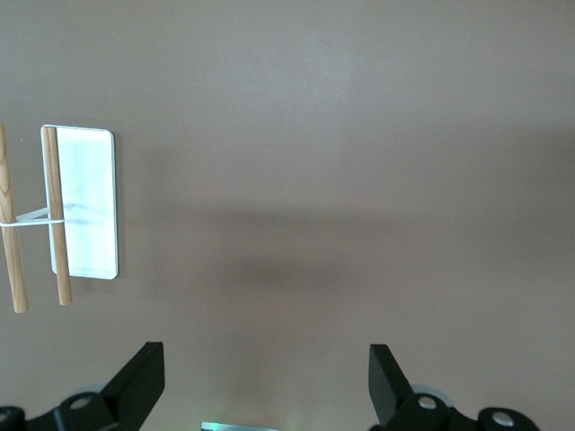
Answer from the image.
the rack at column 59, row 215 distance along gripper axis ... 11.1 inches.
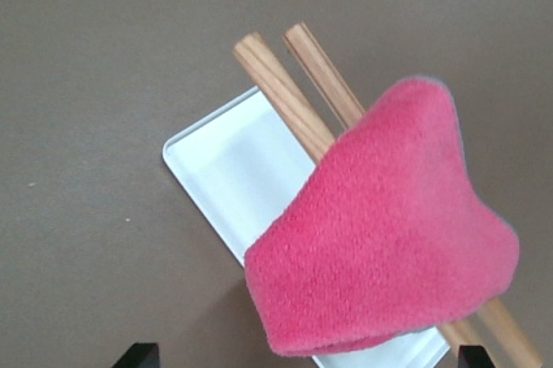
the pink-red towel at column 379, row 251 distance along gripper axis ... 2.0 inches.
